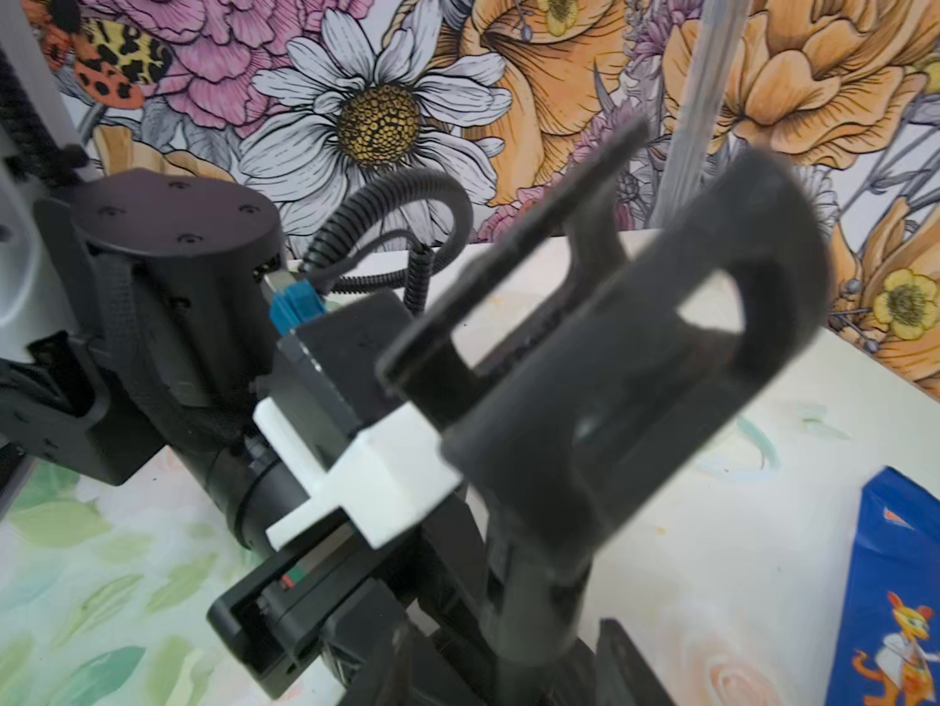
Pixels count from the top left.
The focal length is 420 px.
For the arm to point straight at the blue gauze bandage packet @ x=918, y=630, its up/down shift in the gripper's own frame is 9.3 centimeters down.
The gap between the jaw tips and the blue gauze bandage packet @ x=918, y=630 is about 22.8 centimeters.
